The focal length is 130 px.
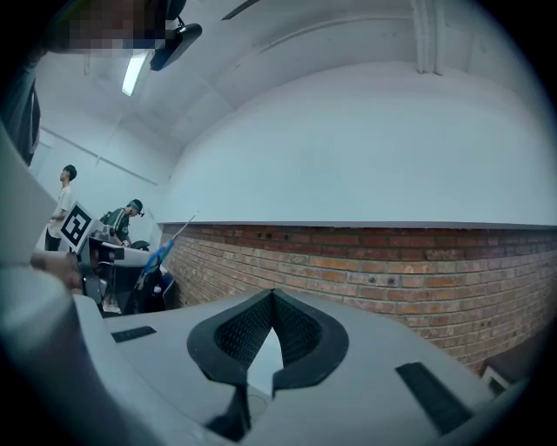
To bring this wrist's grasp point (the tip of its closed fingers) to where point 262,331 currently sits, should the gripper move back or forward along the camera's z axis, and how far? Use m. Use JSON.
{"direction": "back", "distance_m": 0.022}

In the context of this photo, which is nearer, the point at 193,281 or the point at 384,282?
the point at 384,282

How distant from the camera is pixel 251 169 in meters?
0.886

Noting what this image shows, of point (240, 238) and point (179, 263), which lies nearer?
point (240, 238)

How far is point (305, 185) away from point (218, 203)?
0.671 meters

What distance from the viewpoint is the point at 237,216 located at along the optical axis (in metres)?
0.818

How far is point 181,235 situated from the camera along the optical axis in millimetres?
1507

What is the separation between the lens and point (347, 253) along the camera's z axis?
0.586 metres

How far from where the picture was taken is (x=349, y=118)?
2.028 feet

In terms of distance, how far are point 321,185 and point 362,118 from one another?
1.763ft

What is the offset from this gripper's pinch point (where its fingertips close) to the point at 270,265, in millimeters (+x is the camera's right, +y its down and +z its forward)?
(-26, 202, 668)

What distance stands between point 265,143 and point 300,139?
0.291m

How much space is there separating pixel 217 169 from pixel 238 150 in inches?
11.25

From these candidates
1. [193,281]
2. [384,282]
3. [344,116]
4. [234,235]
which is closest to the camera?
[384,282]

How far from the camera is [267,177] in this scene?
784 millimetres

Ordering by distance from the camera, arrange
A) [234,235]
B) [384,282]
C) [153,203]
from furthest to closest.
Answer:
1. [153,203]
2. [234,235]
3. [384,282]

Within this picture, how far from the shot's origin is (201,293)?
1.020 m

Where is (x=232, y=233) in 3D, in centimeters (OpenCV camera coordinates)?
(-34.0, 7.8, 101.3)

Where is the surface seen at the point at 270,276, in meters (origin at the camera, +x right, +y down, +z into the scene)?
(-0.033, 0.319, 0.753)

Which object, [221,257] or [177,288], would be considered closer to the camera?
[221,257]

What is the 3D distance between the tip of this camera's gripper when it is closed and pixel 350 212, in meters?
0.512

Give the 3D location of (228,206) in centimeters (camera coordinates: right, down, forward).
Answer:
(-33.3, -12.1, 89.3)

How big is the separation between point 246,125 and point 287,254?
4.344 feet

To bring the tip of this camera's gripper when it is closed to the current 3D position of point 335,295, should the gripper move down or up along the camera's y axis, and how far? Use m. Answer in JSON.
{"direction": "down", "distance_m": 0.296}

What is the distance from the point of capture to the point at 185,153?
212.8 centimetres

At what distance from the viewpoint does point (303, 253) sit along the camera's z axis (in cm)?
69.7

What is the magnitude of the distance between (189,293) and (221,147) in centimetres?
160.0
